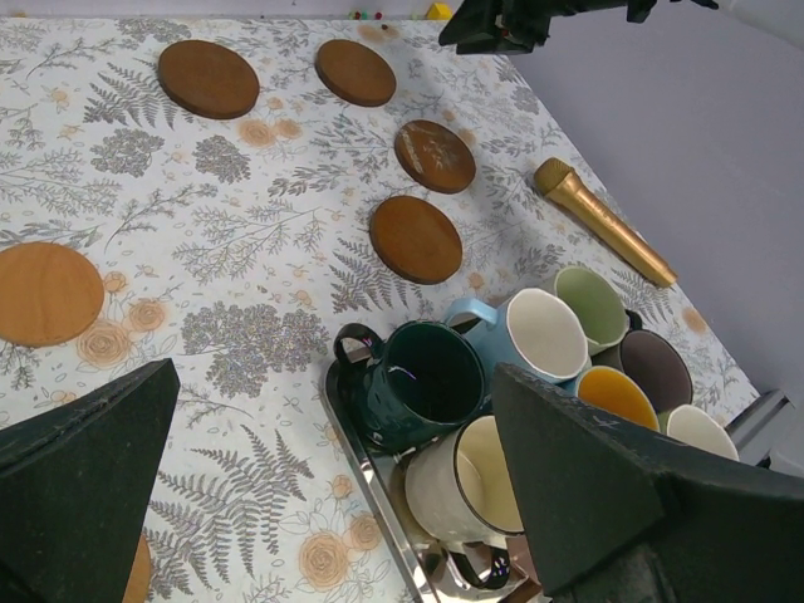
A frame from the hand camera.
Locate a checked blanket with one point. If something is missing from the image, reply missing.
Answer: missing
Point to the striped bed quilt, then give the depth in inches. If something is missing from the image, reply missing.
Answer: missing
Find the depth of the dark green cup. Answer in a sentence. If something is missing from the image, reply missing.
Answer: That's 19.0 inches.
